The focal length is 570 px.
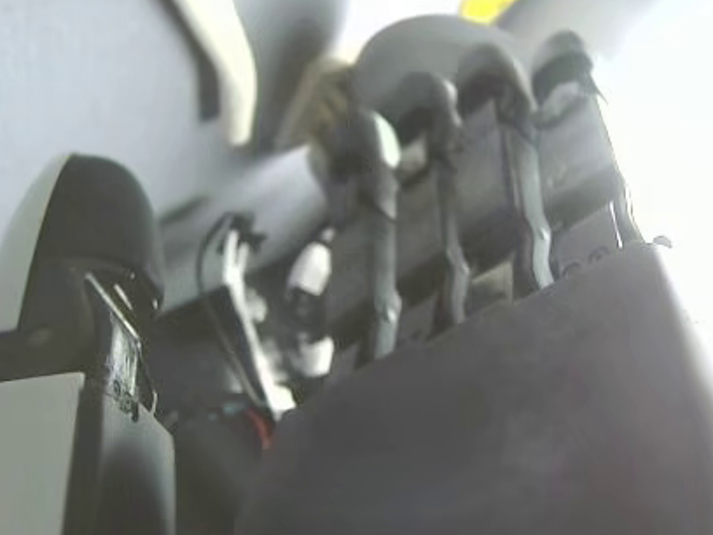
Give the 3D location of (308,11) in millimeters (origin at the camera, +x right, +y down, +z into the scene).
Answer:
(-26, -141, 312)

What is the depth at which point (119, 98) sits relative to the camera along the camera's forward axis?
299 millimetres

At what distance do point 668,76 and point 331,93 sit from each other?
342 millimetres

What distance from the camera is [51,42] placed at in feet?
0.778

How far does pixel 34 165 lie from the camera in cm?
31.3

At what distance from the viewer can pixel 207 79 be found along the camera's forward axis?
1.064 feet

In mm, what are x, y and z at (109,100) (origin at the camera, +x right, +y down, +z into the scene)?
(-126, -85, 296)

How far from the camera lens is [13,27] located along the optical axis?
22.0cm

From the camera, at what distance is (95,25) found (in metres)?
0.241

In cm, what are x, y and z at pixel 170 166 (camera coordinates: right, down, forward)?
(-13.0, -7.0, 40.5)

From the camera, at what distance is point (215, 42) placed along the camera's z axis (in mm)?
266

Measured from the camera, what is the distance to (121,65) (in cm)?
27.5

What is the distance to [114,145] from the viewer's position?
1.109ft
